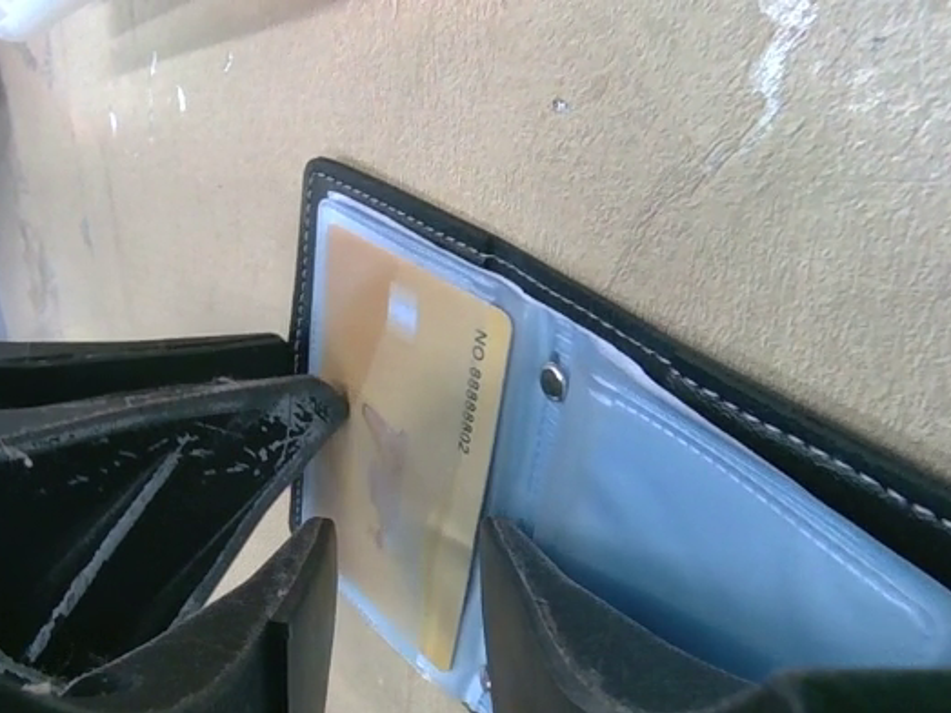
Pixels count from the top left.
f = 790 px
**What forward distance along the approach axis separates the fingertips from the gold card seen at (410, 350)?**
about 1.2 inches

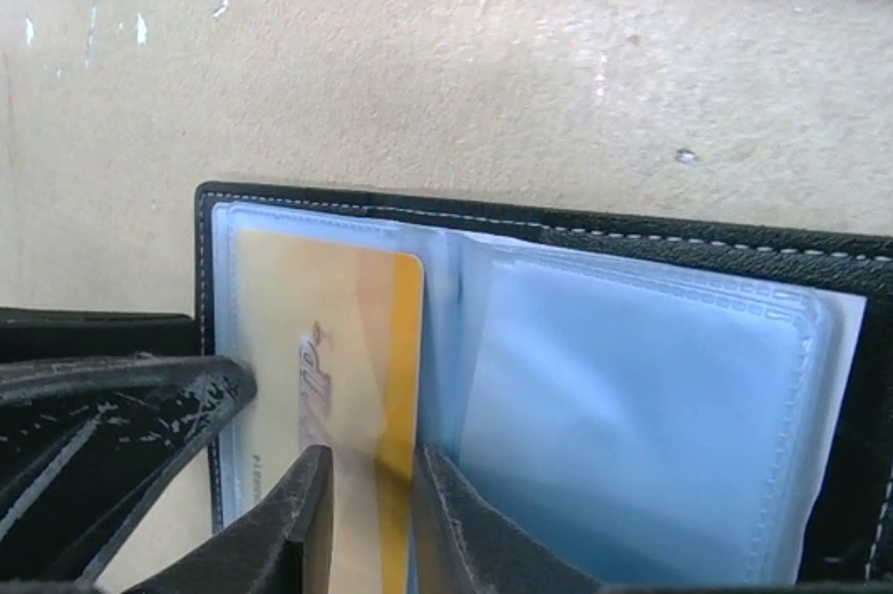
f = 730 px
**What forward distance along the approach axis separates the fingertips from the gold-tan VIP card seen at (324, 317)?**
about 1.2 inches

